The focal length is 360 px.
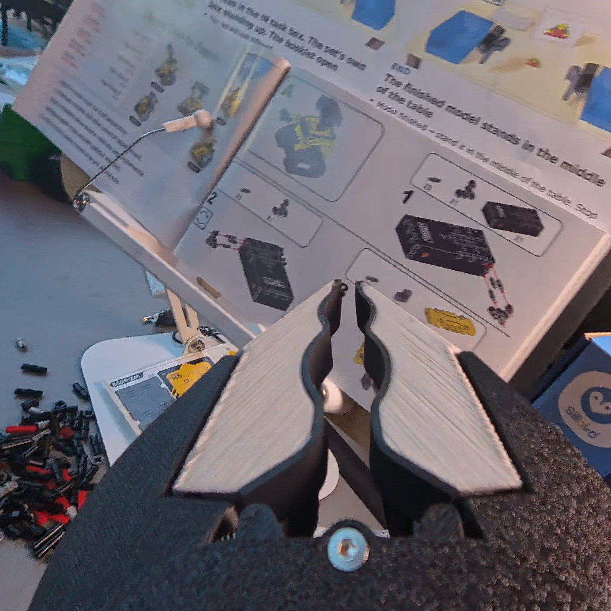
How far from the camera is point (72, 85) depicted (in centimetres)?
28.1

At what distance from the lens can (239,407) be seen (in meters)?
0.081

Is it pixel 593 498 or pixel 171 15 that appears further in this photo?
pixel 171 15

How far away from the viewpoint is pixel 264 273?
19.6 cm

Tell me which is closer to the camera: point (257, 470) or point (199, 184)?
point (257, 470)

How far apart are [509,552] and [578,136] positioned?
17.7cm

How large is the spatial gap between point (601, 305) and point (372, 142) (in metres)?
2.123

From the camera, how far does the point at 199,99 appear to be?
0.235 metres

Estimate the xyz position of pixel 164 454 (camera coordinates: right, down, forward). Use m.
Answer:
(-0.027, 0.029, 0.072)

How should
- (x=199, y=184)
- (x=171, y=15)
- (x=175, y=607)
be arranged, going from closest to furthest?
(x=175, y=607) < (x=199, y=184) < (x=171, y=15)

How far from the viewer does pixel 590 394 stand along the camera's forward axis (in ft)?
0.655

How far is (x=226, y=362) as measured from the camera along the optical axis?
0.096 m

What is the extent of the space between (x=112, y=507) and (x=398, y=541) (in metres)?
0.048

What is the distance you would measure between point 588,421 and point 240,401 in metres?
0.232

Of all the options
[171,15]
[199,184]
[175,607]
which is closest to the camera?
[175,607]

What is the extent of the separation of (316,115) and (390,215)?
7.1 centimetres

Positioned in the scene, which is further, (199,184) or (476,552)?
(199,184)

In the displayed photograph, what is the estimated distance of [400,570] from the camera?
47 millimetres

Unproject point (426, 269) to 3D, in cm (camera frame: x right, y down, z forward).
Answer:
(5.9, -1.7, 16.3)

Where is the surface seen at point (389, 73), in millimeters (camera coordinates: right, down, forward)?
(46, -121, 188)

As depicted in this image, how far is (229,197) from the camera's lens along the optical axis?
0.211 metres

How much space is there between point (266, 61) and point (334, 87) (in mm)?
48

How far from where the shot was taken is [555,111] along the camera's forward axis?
0.499ft
